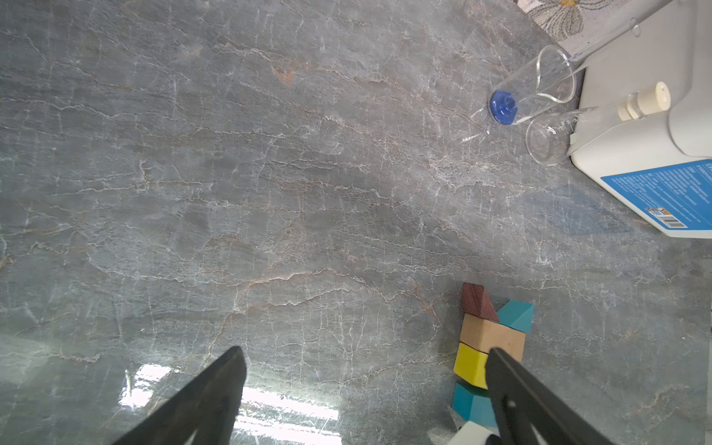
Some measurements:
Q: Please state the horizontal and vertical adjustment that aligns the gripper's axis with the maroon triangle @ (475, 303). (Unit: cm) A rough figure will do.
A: Move 12 cm right and 10 cm down.
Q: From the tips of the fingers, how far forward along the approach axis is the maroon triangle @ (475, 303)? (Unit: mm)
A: 130 mm or so.
